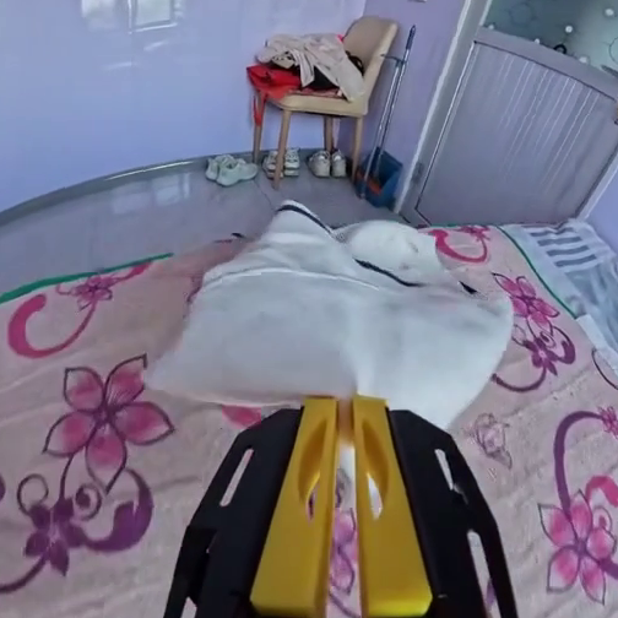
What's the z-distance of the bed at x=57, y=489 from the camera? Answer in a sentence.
The bed at x=57, y=489 lies at roughly 22.2 cm from the camera.
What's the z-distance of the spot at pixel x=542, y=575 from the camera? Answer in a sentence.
The spot at pixel x=542, y=575 lies at roughly 20.5 cm from the camera.
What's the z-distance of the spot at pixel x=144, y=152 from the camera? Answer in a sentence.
The spot at pixel x=144, y=152 lies at roughly 169.2 cm from the camera.
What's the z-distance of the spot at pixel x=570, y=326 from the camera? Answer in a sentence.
The spot at pixel x=570, y=326 lies at roughly 46.6 cm from the camera.
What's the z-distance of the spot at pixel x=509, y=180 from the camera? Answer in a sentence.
The spot at pixel x=509, y=180 lies at roughly 108.2 cm from the camera.
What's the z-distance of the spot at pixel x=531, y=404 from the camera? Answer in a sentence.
The spot at pixel x=531, y=404 lies at roughly 34.6 cm from the camera.
